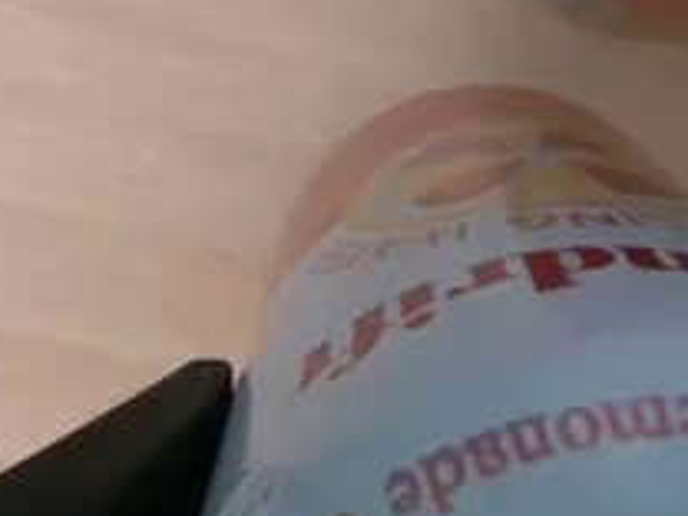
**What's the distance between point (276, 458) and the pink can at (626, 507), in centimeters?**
Around 2.8 cm.

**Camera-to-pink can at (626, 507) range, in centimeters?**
Around 5.9 cm.

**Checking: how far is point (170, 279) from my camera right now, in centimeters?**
Around 18.6 cm.

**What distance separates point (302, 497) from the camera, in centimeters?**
Around 7.1 cm.

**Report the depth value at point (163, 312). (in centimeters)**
Around 18.7 cm.

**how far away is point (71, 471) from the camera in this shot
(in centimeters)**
Around 8.2 cm.

